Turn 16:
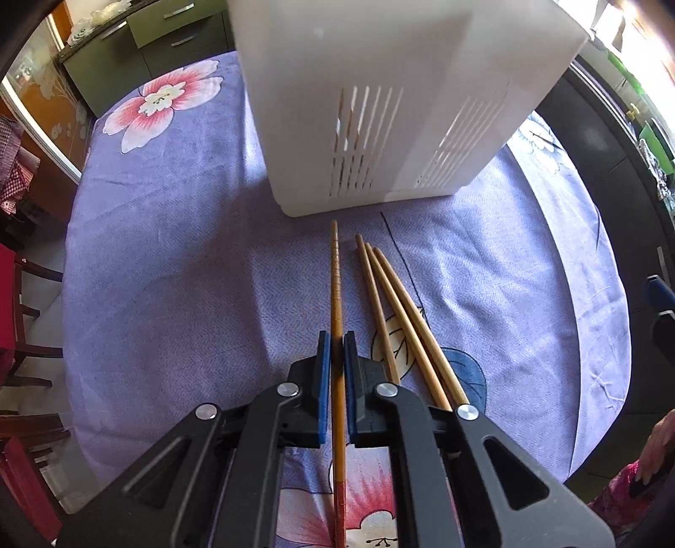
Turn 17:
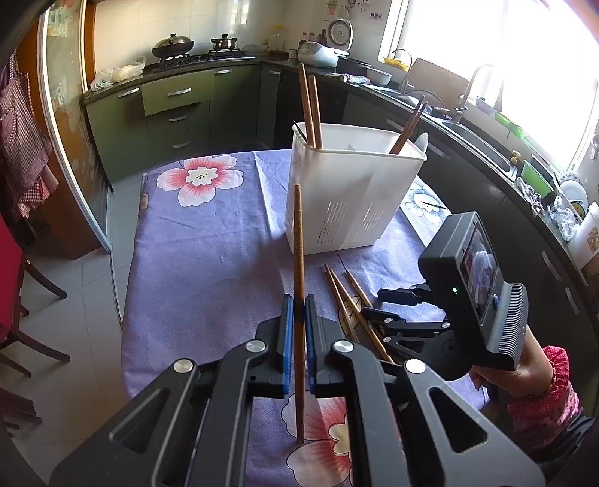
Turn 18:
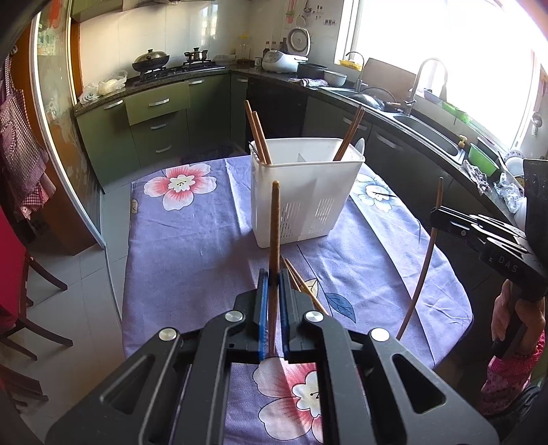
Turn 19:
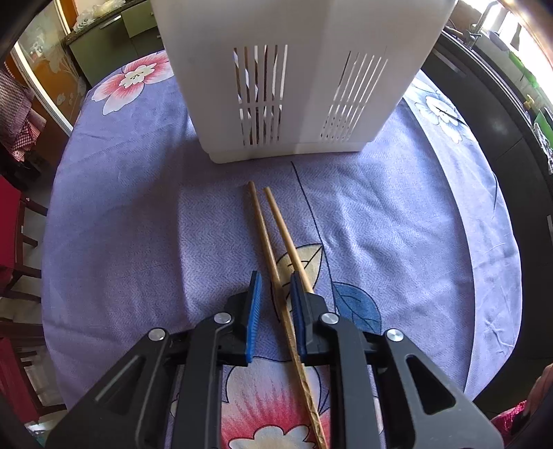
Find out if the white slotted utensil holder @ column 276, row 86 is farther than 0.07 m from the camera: Yep
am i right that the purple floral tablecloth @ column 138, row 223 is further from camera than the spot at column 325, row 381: Yep
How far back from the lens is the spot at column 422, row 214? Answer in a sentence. I'd say 0.152 m.
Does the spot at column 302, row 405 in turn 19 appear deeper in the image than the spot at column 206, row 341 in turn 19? Yep
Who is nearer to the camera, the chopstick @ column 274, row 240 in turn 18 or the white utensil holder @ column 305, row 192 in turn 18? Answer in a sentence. The chopstick is closest.
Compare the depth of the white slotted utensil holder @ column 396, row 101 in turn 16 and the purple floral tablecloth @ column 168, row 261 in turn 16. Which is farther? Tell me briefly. The purple floral tablecloth, I'd say.
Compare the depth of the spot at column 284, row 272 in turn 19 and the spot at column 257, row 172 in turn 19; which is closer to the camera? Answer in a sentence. The spot at column 284, row 272 in turn 19 is closest.
